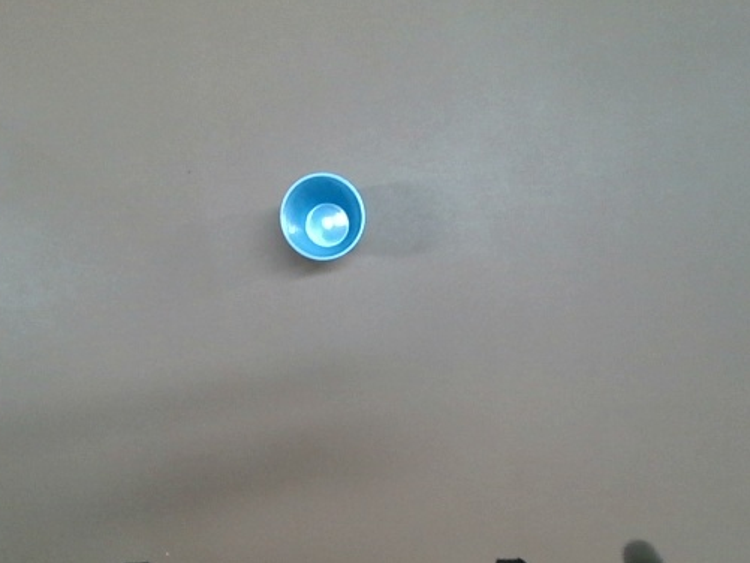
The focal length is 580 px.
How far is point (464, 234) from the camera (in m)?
0.64
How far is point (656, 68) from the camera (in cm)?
61.6
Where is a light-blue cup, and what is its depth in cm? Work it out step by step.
Position in the image: (322, 210)
Edges: (322, 172), (322, 261)
Span in the image = 261 - 172 = 89 px
Real span ≈ 8.7 cm
Depth = focal length × real span / span in the image = 580 × 8.7 / 89 = 56.7 cm
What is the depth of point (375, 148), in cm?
62.9
